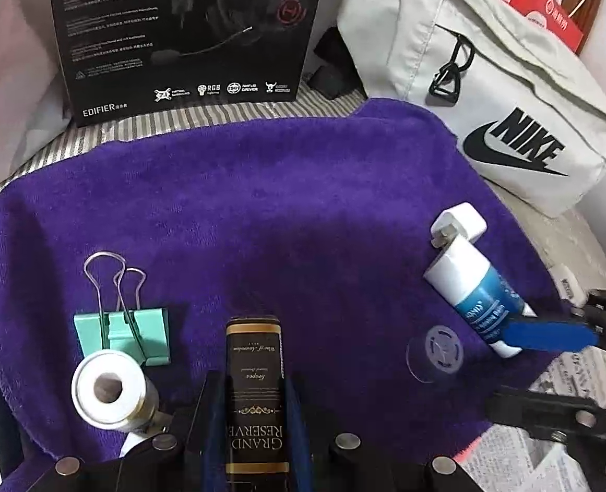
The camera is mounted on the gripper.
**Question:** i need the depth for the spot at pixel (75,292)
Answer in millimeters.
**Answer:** 133 millimeters from the camera.

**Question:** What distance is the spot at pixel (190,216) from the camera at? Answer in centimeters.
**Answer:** The spot at pixel (190,216) sits about 17.9 centimeters away.

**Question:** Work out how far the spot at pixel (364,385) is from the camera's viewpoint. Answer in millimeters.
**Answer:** Looks like 142 millimeters.

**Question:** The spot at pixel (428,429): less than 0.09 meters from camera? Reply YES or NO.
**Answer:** NO

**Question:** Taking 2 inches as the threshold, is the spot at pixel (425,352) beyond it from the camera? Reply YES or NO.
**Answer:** YES

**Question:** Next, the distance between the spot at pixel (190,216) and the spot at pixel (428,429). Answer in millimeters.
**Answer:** ~175 millimeters

